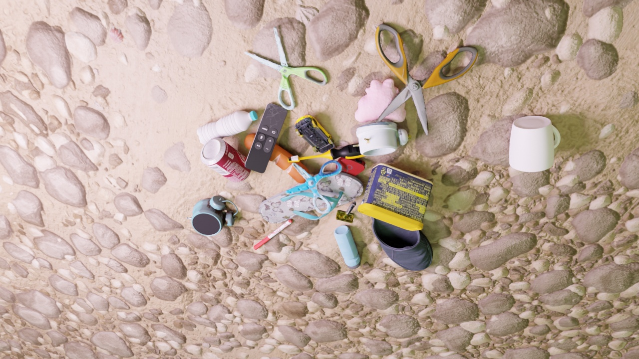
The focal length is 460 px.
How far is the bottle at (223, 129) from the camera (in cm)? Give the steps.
Edge pixels: (198, 137), (257, 114)
Real size parallel to the image plane ≈ 13.4 cm
Size in pixels = √((257 - 198)² + (137 - 114)²) = 63 px
Distance from the camera = focal length × real size / size in pixels = 460 × 13.4 / 63 = 97.8 cm
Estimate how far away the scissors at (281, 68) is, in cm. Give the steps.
Edge pixels: (274, 27), (323, 85)
Real size parallel to the image plane ≈ 15.1 cm
Size in pixels = √((323 - 274)² + (85 - 27)²) = 76 px
Distance from the camera = focal length × real size / size in pixels = 460 × 15.1 / 76 = 91.4 cm
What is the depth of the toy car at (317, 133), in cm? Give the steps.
Edge pixels: (299, 118), (329, 150)
Real size parallel to the image plane ≈ 9.3 cm
Size in pixels = √((329 - 299)² + (150 - 118)²) = 44 px
Distance from the camera = focal length × real size / size in pixels = 460 × 9.3 / 44 = 97.2 cm
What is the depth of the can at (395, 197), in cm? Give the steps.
Edge pixels: (366, 186), (426, 208)
Real size parallel to the image plane ≈ 13.7 cm
Size in pixels = √((426 - 366)² + (208 - 186)²) = 64 px
Distance from the camera = focal length × real size / size in pixels = 460 × 13.7 / 64 = 98.5 cm
